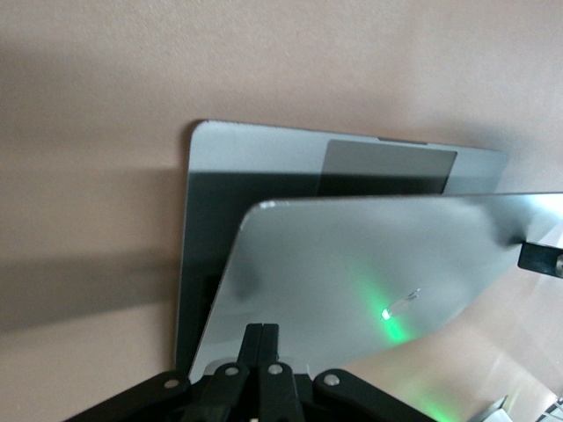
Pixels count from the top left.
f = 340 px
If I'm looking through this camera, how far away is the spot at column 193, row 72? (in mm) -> 163 mm
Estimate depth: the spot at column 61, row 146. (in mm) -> 148 mm
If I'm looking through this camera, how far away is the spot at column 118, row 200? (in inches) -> 6.7 in
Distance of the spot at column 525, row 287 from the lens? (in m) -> 0.523 m
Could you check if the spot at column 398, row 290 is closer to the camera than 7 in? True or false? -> False
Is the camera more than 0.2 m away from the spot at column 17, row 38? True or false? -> False
